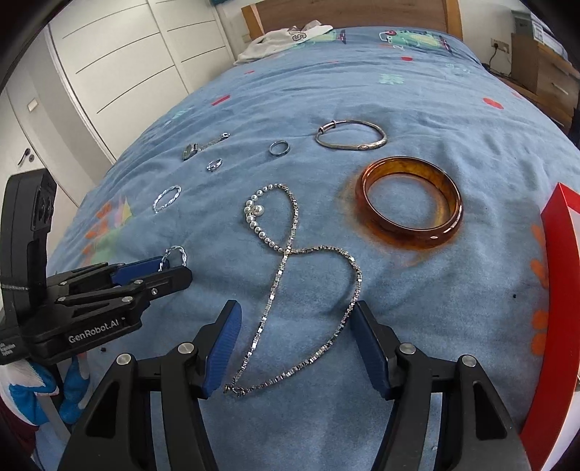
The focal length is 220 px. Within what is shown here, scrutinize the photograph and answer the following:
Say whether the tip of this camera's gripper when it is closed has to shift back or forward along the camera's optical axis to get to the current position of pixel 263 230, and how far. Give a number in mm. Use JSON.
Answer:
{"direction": "forward", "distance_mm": 22}

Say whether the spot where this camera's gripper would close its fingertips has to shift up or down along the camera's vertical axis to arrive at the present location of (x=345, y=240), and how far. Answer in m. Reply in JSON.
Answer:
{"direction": "up", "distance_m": 0.040}

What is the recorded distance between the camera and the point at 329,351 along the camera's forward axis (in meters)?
0.098

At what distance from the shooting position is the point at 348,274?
0.382ft

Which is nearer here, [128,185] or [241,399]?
[241,399]

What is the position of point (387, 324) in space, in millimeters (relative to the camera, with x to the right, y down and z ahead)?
(44, 37, 96)

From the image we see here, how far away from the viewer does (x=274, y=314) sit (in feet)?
0.382

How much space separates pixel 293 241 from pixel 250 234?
0.033 m

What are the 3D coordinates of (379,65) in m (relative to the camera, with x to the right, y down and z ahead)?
(0.199, -0.430, 0.370)

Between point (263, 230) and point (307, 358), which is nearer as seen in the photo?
point (307, 358)

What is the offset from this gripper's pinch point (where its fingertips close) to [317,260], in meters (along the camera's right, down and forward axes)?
(0.011, -0.029, -0.002)

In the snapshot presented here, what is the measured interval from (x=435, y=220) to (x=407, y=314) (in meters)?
0.064

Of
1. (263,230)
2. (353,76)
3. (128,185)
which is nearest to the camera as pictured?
(263,230)

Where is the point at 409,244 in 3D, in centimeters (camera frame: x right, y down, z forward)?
(6.4, -0.1, 11.5)

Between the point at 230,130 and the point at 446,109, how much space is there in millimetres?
295

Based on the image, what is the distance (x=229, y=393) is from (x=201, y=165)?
235 mm

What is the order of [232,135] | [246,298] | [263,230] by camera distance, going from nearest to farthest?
[246,298] < [263,230] < [232,135]

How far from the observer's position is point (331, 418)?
0.260 feet

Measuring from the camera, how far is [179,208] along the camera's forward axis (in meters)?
0.201

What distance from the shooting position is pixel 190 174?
0.232 meters

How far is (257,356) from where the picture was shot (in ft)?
0.347

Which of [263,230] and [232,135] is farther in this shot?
[232,135]

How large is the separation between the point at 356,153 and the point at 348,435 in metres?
0.193

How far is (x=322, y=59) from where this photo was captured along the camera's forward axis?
1.645ft

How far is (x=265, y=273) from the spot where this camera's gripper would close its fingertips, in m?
0.028

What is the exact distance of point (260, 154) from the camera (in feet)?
0.682

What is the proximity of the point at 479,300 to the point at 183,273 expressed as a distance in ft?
0.605
